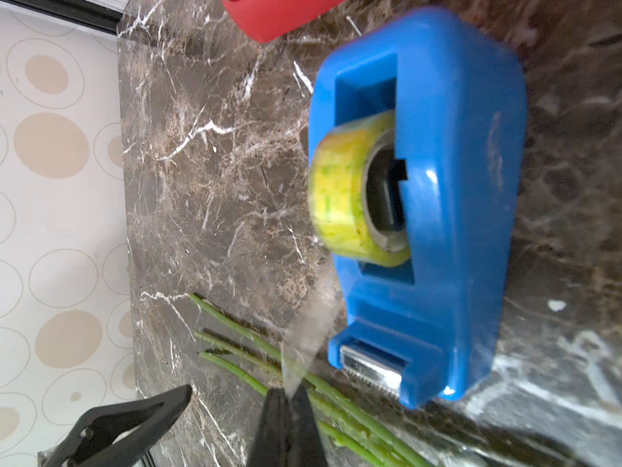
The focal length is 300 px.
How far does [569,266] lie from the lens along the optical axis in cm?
10.2

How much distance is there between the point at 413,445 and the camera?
14.6 centimetres

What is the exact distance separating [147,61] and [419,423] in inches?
18.33

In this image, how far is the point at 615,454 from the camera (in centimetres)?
9.8

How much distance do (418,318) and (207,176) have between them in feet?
0.77

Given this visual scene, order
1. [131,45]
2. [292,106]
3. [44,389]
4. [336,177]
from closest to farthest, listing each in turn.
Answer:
[336,177] < [292,106] < [131,45] < [44,389]

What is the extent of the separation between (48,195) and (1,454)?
0.43m

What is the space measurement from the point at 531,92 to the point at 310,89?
10.8cm

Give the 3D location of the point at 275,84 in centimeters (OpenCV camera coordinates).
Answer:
(-2.4, -9.4, 19.9)

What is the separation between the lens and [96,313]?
22.19 inches

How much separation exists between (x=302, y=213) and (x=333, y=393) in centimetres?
9.9

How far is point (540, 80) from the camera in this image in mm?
104

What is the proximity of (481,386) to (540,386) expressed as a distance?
0.063 ft

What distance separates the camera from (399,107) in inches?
3.32

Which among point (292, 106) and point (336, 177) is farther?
point (292, 106)

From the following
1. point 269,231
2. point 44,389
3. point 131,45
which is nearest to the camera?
point 269,231

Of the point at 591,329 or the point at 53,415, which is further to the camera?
the point at 53,415

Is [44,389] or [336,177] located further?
[44,389]

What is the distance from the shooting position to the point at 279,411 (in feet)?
0.26

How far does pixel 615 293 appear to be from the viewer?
0.314ft

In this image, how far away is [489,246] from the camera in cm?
10.0

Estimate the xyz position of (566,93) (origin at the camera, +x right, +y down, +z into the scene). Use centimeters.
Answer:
(7.9, -4.1, 10.0)

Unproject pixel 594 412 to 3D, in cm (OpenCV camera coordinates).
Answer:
(8.8, 5.2, 10.1)
